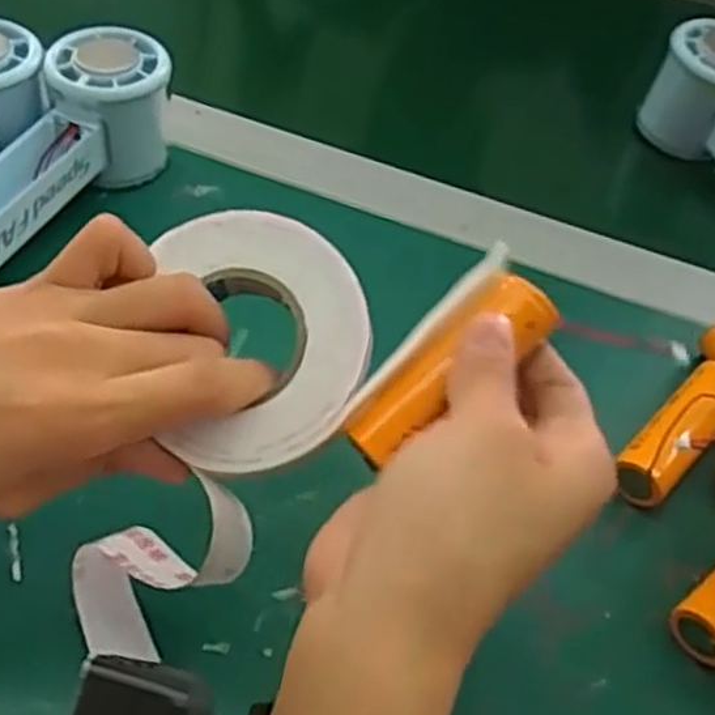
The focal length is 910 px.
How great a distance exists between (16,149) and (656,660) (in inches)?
13.03

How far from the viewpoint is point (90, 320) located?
245 millimetres

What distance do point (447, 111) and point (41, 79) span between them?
69.0 centimetres

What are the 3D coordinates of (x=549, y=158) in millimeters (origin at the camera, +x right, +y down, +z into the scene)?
(222, -232, 1053)

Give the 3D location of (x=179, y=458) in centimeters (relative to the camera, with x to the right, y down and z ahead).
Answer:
(-5.1, 2.9, 26.0)

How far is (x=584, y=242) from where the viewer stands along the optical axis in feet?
1.519

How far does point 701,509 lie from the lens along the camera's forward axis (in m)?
0.369

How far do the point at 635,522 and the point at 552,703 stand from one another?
85 millimetres

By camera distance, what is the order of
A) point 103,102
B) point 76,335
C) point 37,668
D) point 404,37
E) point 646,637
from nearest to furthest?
point 76,335 → point 37,668 → point 646,637 → point 103,102 → point 404,37

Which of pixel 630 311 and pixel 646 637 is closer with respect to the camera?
pixel 646 637

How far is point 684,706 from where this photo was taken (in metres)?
0.312

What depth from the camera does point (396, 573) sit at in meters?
0.208

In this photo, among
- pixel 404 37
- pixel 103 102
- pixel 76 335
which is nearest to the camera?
pixel 76 335

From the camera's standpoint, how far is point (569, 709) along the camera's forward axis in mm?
303

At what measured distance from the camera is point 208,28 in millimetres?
1027

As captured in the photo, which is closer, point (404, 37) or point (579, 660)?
point (579, 660)

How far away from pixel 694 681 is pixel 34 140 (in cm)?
34.3

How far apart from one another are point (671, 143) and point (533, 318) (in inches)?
11.68

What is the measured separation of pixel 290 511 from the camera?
0.343m

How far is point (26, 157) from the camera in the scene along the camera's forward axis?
0.397 metres

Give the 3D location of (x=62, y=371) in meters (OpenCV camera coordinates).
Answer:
(-0.076, 0.004, 0.230)

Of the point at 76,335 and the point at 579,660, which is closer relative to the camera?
the point at 76,335

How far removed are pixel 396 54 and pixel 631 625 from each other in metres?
0.781
